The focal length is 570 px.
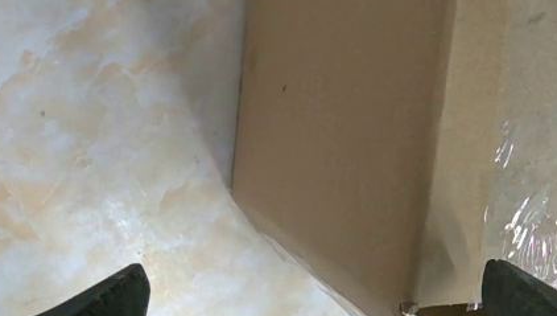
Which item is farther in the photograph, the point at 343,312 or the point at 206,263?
the point at 343,312

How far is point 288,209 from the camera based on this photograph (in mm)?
233

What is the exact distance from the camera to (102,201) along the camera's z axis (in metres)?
0.29

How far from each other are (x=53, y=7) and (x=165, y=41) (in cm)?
5.2

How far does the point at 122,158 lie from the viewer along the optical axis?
0.969 feet

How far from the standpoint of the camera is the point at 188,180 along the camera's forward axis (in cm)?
30.9

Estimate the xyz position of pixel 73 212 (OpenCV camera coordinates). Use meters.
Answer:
(-0.102, 0.027, 0.290)

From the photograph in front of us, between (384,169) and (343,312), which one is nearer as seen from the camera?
(384,169)

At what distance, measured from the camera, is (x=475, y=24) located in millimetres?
144

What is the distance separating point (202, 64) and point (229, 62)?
14 mm

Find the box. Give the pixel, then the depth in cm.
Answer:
(409, 109), 15.5 cm

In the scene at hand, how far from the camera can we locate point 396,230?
0.16 m

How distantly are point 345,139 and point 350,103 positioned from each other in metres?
0.01

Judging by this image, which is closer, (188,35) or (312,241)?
(312,241)

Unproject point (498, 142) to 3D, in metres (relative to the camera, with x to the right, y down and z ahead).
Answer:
(0.060, -0.004, 0.152)

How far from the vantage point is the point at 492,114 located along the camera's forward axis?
0.492 ft

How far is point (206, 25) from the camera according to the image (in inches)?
11.87

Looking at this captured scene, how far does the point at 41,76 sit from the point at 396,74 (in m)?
0.18
